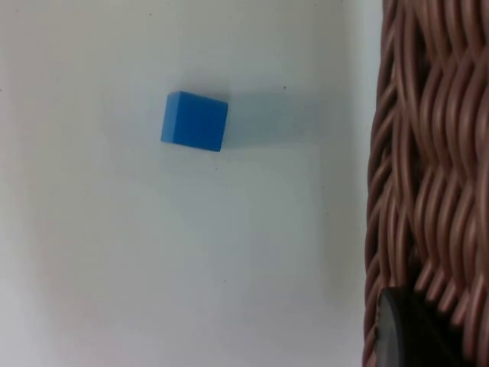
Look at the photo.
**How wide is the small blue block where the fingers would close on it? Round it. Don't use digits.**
Four centimetres

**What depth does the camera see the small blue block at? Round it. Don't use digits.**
Twenty-six centimetres

